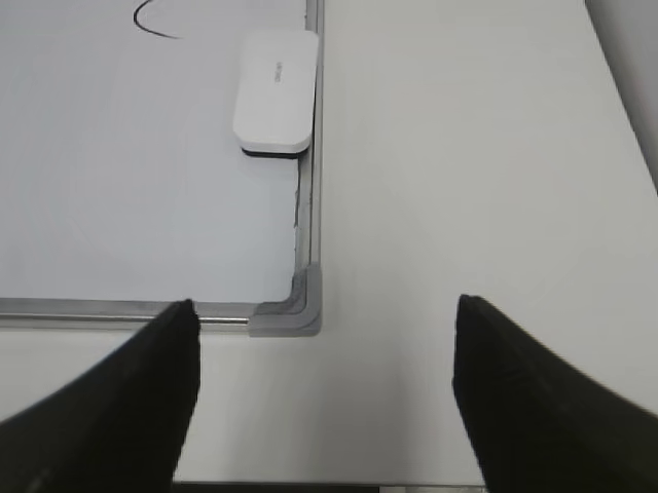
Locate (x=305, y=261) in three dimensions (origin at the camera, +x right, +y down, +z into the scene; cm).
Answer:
(-1.8, 2.4, 35.9)

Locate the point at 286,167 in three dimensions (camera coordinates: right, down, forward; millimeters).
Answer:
(-36, -47, 398)

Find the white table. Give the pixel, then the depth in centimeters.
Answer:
[463, 154], 42.9 centimeters

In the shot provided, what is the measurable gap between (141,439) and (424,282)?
29.5 centimetres

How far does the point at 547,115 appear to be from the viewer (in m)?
0.46

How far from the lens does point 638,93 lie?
470mm

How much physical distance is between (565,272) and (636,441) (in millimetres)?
334

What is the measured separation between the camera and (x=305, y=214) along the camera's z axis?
0.38 m

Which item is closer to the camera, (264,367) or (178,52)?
(264,367)

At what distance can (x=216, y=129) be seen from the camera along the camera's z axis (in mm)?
420

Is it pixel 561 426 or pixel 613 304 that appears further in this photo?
pixel 613 304

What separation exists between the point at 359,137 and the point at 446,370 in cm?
20.7

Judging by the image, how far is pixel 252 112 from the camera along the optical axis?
0.40m

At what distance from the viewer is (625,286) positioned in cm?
36.9

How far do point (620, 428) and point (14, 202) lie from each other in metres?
0.41

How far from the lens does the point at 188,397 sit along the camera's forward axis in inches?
4.34

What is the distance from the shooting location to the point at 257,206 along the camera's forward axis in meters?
0.38

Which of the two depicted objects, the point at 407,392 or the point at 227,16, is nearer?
the point at 407,392
